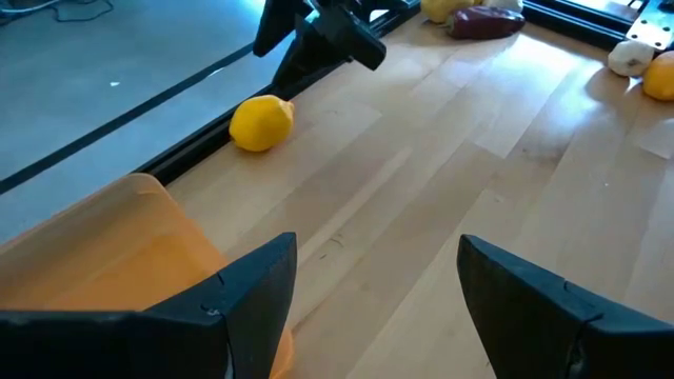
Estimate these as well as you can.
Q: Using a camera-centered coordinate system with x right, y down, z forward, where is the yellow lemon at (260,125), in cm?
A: (-8.1, -6.8, 34.7)
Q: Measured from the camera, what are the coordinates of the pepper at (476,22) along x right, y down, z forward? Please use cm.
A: (19.8, -24.7, 49.1)
